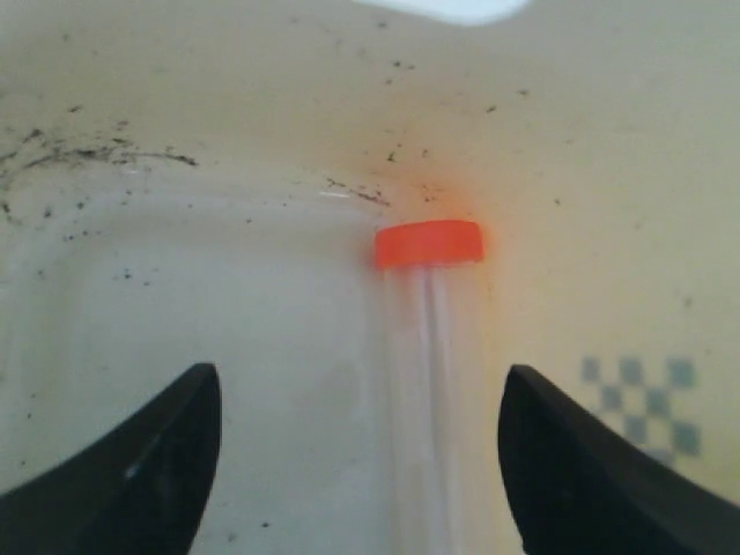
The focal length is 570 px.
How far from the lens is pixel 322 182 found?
0.635 ft

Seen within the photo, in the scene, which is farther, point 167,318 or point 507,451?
point 167,318

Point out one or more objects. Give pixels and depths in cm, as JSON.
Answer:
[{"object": "orange cap", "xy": [428, 243], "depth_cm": 18.4}]

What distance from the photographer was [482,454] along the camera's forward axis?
0.643 feet

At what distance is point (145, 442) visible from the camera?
0.281 feet

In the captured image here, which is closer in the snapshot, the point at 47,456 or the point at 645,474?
the point at 645,474

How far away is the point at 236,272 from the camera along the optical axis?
0.186 meters

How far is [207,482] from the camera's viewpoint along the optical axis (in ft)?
0.327

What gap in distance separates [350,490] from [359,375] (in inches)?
1.40

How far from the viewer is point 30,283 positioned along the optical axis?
17.1 centimetres

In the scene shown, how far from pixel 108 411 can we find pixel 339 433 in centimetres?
7.0

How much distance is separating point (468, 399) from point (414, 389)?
0.067 ft

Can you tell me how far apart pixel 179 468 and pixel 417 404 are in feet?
0.387

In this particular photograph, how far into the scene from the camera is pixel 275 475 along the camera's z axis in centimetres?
17.7

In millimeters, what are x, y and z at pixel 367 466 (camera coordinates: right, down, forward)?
(0, 69, 184)

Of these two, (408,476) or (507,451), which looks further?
(408,476)

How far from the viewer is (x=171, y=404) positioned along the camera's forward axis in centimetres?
9.8

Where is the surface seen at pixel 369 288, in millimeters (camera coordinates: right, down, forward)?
(0, 13, 196)
